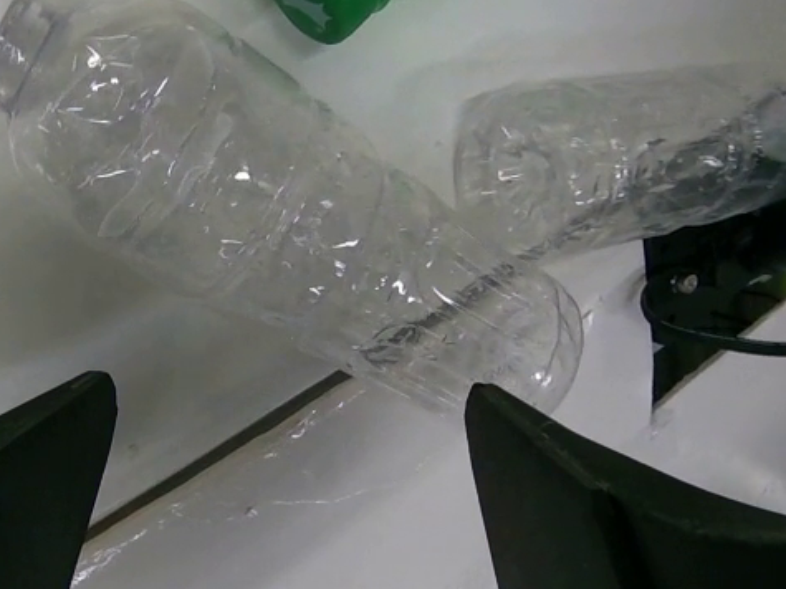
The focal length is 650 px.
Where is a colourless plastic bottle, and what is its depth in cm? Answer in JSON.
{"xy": [186, 153], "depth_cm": 18.8}
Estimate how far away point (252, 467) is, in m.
0.237
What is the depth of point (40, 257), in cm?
18.5
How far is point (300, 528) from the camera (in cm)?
25.5
